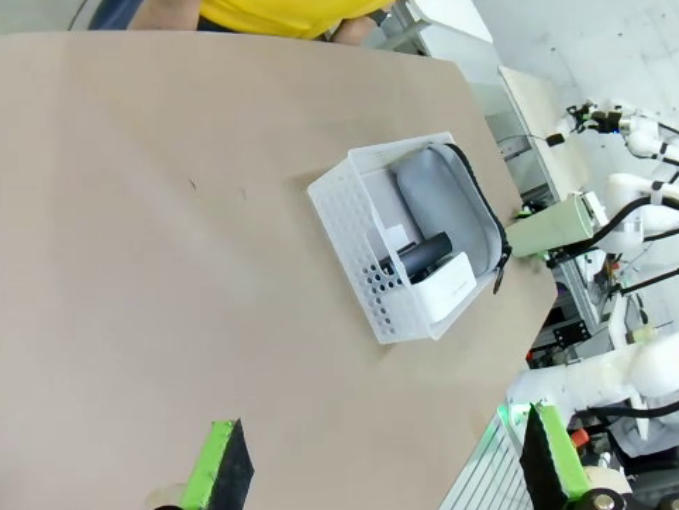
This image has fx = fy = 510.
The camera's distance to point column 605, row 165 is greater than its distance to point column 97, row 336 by 2712 millimeters.
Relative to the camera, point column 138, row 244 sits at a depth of 378 millimeters.
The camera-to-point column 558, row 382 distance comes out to 1022 millimeters.
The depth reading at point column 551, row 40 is 2847 millimeters.
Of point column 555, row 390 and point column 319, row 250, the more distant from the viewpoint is point column 555, row 390.
